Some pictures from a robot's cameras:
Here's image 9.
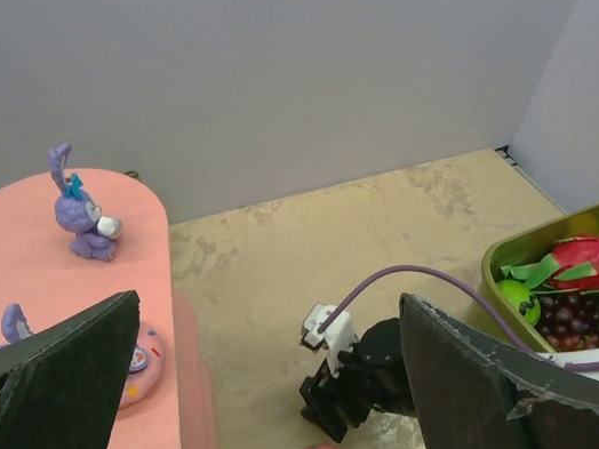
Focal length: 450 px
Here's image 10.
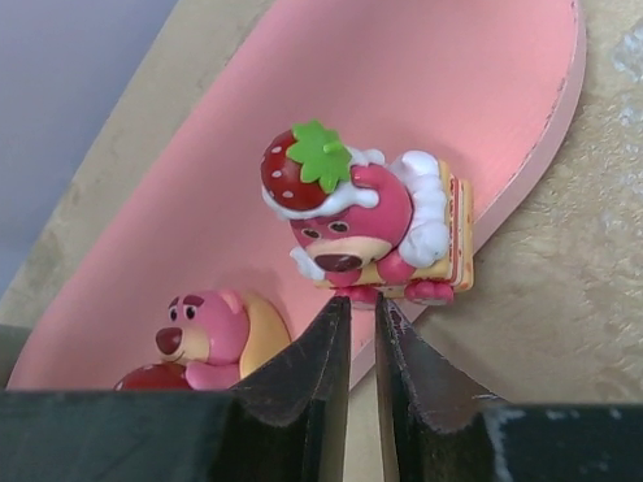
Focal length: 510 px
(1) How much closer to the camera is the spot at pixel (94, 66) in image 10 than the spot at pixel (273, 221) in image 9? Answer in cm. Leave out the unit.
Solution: 46.7
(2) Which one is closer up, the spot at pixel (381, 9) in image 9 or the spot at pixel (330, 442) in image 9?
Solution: spot at pixel (330, 442) in image 9
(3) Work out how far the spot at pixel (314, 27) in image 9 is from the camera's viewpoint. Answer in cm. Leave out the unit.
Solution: 69.2
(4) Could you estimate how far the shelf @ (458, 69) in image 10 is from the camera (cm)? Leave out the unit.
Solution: 18.8
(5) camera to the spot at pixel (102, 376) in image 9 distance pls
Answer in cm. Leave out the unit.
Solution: 11.6
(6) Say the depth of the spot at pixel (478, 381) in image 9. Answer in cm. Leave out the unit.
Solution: 8.7
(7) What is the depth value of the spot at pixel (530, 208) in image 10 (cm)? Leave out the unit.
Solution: 18.5
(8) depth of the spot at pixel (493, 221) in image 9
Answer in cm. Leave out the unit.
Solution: 89.5
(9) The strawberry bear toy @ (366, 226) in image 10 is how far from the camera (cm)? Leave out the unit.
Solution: 13.5
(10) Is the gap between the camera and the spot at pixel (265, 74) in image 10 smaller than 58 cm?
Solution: Yes.
